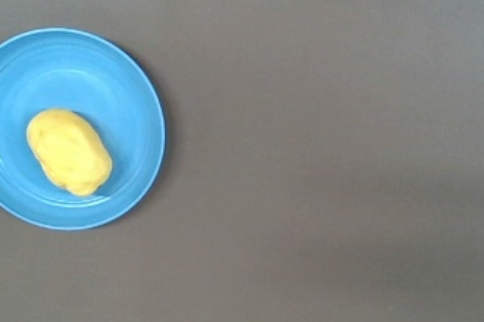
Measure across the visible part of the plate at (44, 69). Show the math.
Real span ≈ 19.6 cm
Edge pixels: (62, 28), (62, 228)
Span in pixels = 228 − 28 = 200 px
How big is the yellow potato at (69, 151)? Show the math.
Real span ≈ 9.0 cm
Edge pixels: (46, 110), (94, 193)
Span in pixels = √((94 − 46)² + (193 − 110)²) = 96 px
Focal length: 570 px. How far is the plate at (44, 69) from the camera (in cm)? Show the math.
Depth = focal length × real span / span in pixels = 570 × 19.6 / 200 = 55.9 cm
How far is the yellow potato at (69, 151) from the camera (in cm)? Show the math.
Depth = focal length × real span / span in pixels = 570 × 9.0 / 96 = 53.4 cm
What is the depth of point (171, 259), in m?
0.598
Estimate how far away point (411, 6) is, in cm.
54.6
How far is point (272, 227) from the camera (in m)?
0.591
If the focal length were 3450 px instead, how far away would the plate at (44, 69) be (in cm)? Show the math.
Depth = focal length × real span / span in pixels = 3450 × 19.6 / 200 = 338.1 cm
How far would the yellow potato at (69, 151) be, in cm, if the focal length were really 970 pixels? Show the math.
Depth = focal length × real span / span in pixels = 970 × 9.0 / 96 = 90.9 cm
